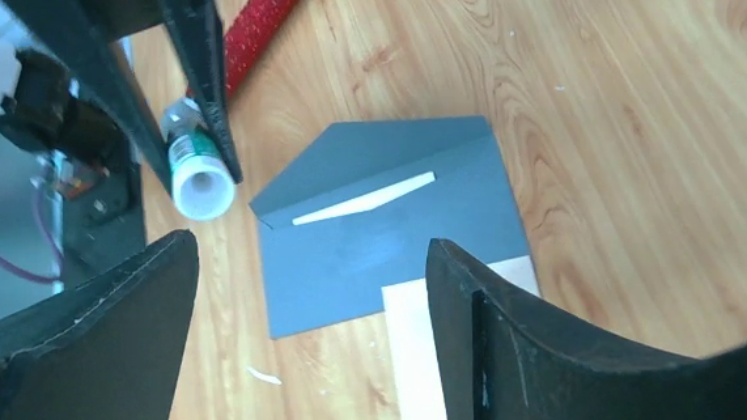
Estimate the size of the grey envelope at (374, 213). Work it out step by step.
Real size ≈ 21.8 cm
Edge pixels: (261, 242), (507, 179)
Apparent size = √((507 - 261)² + (242 - 179)²) = 254 px
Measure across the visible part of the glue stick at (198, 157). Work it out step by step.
Real size ≈ 1.7 cm
Edge pixels: (171, 170), (216, 149)
Apparent size = √((216 - 171)² + (170 - 149)²) = 50 px
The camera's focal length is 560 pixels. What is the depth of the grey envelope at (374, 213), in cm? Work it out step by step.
Depth = focal length × real size / apparent size = 560 × 21.8 / 254 = 48.1 cm
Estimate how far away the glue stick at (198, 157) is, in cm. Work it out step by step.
Depth = focal length × real size / apparent size = 560 × 1.7 / 50 = 19.0 cm
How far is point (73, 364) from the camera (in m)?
0.080
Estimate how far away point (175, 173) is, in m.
0.190
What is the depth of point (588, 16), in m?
0.430
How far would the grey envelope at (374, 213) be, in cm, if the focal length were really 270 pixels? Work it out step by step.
Depth = focal length × real size / apparent size = 270 × 21.8 / 254 = 23.2 cm
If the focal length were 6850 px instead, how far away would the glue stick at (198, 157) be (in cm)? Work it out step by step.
Depth = focal length × real size / apparent size = 6850 × 1.7 / 50 = 232.9 cm
